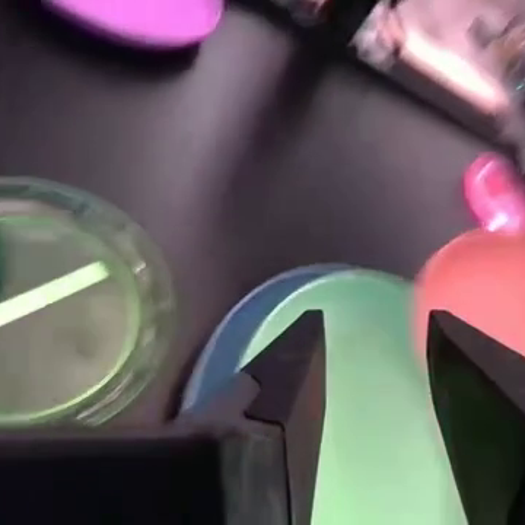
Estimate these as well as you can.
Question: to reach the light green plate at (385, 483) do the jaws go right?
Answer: Yes.

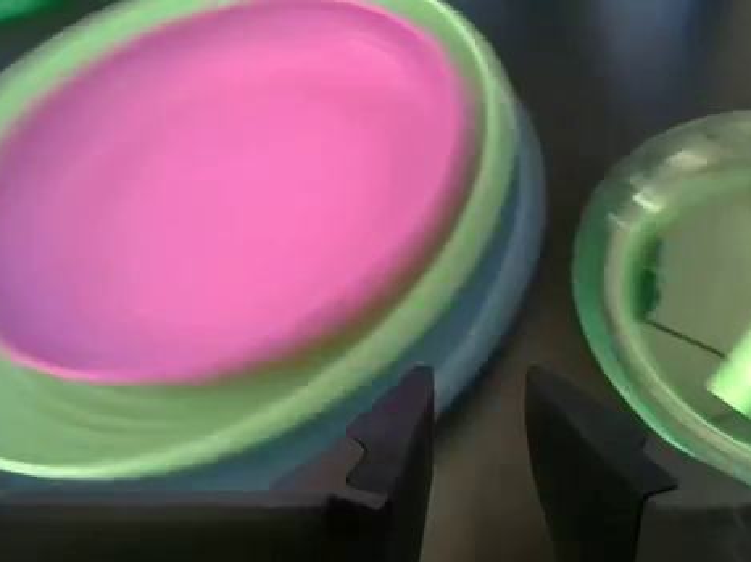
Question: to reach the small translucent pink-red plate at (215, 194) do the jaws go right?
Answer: No.

